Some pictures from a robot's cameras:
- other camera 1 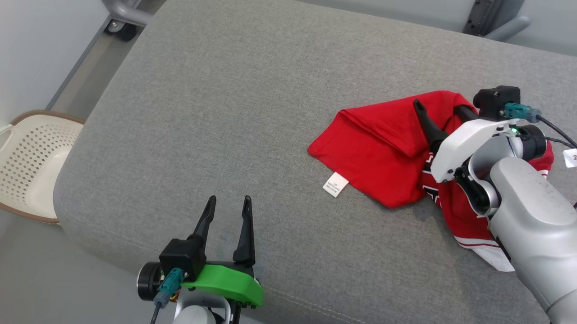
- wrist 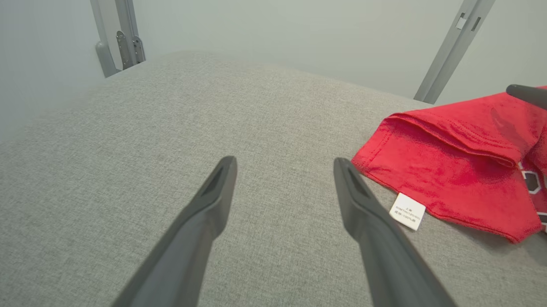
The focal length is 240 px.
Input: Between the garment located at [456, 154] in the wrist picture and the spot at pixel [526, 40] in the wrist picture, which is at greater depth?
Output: the spot at pixel [526, 40] in the wrist picture
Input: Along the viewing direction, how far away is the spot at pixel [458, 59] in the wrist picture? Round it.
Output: 65 cm
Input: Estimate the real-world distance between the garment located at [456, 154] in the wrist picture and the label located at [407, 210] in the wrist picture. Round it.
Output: 9 cm
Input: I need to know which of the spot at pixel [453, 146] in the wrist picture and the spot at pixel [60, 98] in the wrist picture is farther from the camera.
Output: the spot at pixel [60, 98] in the wrist picture
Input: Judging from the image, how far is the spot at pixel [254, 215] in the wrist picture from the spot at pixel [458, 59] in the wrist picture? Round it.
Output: 76 cm
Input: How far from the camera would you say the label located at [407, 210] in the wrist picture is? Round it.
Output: 22 cm
